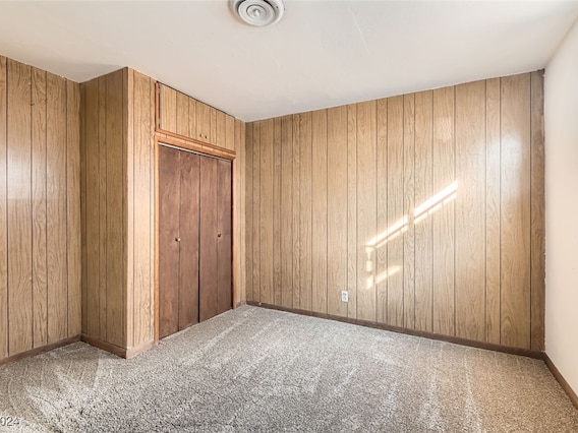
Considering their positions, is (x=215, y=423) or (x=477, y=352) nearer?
(x=215, y=423)

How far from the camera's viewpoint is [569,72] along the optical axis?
2.00 m

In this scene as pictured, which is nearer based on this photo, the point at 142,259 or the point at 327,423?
the point at 327,423

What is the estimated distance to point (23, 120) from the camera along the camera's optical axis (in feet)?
8.01

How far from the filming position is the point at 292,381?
6.99 ft

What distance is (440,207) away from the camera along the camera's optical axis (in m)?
2.88

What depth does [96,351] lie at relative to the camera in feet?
8.46

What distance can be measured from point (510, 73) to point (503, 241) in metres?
1.48

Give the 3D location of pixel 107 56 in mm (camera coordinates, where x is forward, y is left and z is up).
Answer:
(2271, 1434, 1265)

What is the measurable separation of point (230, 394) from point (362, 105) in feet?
9.91

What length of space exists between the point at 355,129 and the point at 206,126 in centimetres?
171

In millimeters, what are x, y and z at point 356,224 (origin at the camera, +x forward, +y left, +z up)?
(3275, -765, -86)

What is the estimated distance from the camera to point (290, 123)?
367 centimetres

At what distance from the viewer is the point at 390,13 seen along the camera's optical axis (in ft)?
5.82

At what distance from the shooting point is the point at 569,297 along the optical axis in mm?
2005

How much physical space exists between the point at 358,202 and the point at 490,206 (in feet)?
4.02

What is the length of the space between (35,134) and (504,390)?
4225mm

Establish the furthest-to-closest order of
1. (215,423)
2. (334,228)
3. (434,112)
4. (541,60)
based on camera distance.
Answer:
(334,228) → (434,112) → (541,60) → (215,423)

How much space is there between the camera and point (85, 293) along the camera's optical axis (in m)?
2.78

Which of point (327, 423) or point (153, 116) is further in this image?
point (153, 116)

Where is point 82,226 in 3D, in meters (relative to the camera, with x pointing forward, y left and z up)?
(2.81, 2.02, -0.09)

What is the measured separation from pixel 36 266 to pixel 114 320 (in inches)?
32.3

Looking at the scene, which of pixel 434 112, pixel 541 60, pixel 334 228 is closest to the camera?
pixel 541 60
